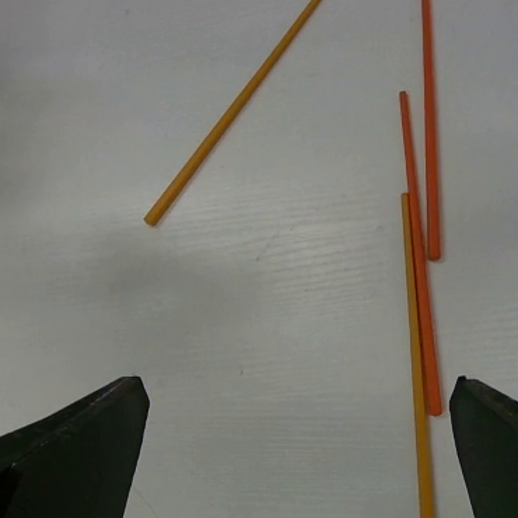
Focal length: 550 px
**Please report the left/right offset of the orange chopstick at pixel (x=426, y=315) from the gripper. Measure in cm.**
7.0 to the right

**Lateral offset direction of the yellow-orange chopstick at pixel (x=198, y=157) relative to the TCP: left or right?**
left

**How much farther forward along the approach axis is the orange chopstick at pixel (x=426, y=315) than the fingertips? Measure in cm.**
11.3

**Tell me how much farther the gripper must advance to line up with the yellow-orange chopstick at pixel (x=198, y=157). Measure in cm.**
22.2

